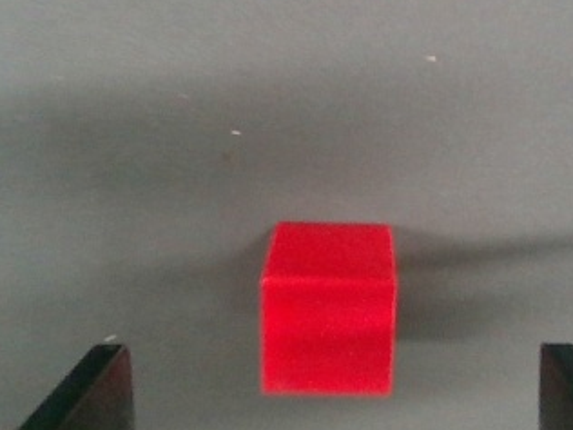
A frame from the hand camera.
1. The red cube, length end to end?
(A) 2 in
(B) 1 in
A
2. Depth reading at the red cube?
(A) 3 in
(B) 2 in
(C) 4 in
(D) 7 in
D
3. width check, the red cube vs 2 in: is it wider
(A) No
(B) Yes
A
